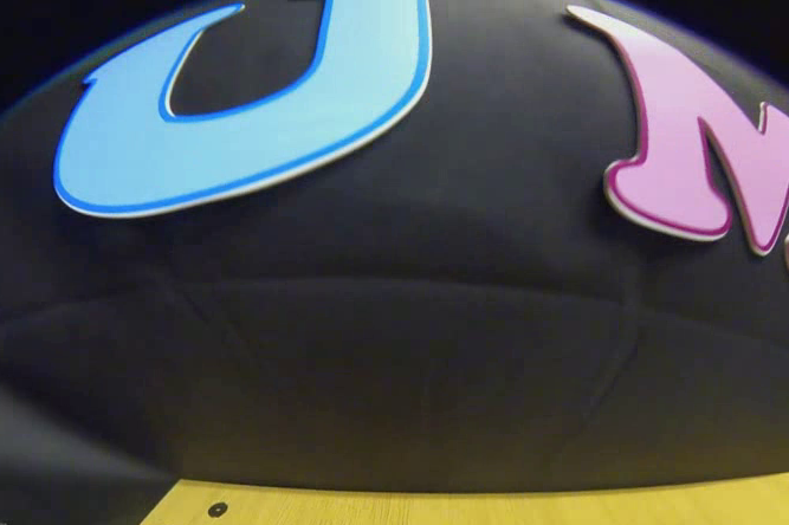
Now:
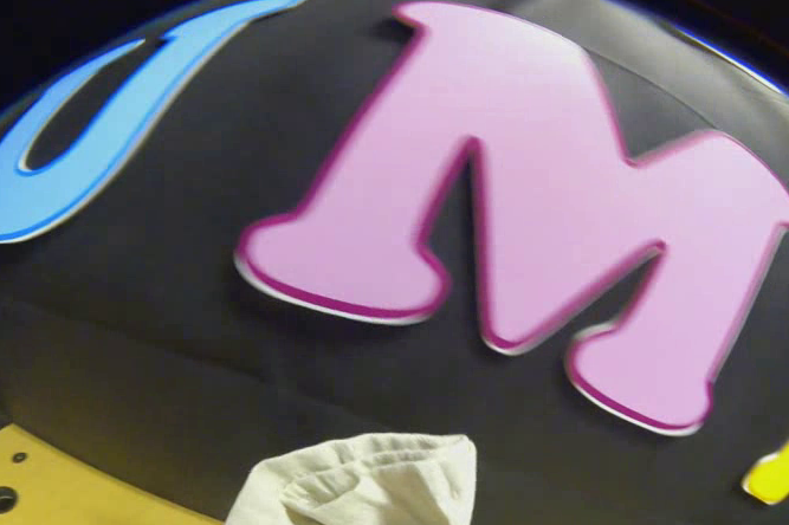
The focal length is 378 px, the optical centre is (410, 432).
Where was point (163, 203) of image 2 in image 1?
[500, 139]
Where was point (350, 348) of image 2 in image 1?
[687, 263]
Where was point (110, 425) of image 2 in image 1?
[412, 401]
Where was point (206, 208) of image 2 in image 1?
[553, 148]
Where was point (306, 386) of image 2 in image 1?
[659, 299]
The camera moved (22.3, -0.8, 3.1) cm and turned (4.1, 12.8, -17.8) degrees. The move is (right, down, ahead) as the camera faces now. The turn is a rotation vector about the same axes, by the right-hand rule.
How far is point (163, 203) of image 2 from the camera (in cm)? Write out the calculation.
Match in image 1: (500, 139)
Lens distortion: too large to triangulate
Depth ~ 15.3 cm
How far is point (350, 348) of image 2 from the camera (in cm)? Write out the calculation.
Match in image 1: (687, 263)
Lens distortion: too large to triangulate
Depth ~ 21.9 cm
